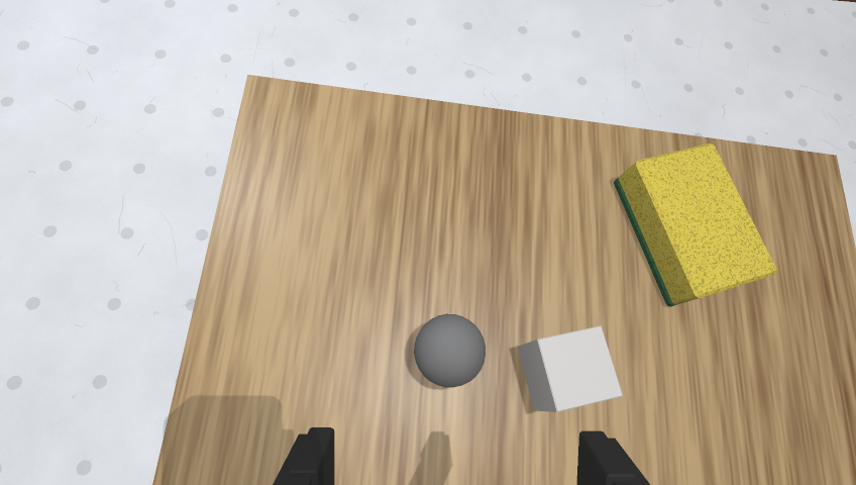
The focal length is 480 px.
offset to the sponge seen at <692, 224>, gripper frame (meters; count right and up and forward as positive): [0.155, 0.056, 0.163]
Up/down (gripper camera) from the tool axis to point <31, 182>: up
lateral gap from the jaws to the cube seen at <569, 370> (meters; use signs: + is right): 0.067
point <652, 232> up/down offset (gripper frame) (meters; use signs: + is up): 0.050
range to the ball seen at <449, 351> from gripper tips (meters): 0.110
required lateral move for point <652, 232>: right
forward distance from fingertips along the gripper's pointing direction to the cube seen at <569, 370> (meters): 0.114
